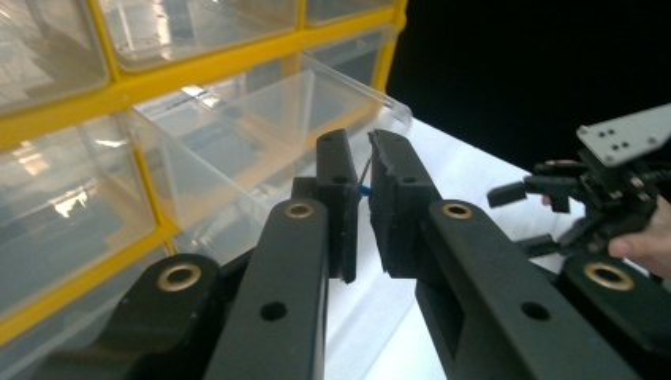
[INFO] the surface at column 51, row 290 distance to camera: 17 centimetres
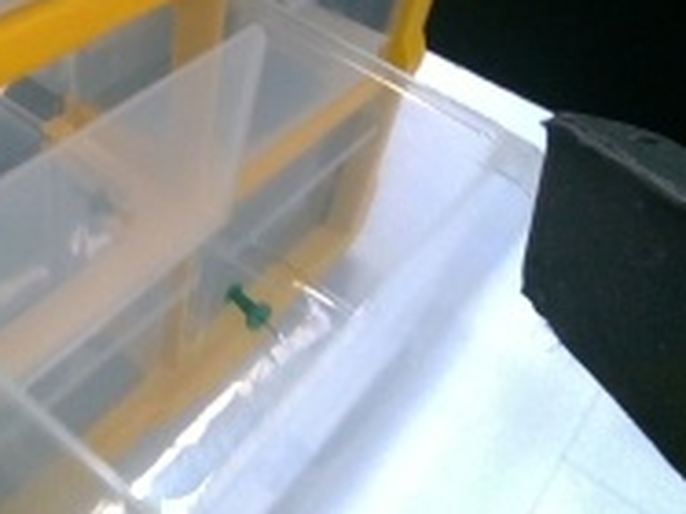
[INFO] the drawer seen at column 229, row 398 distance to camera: 35 centimetres
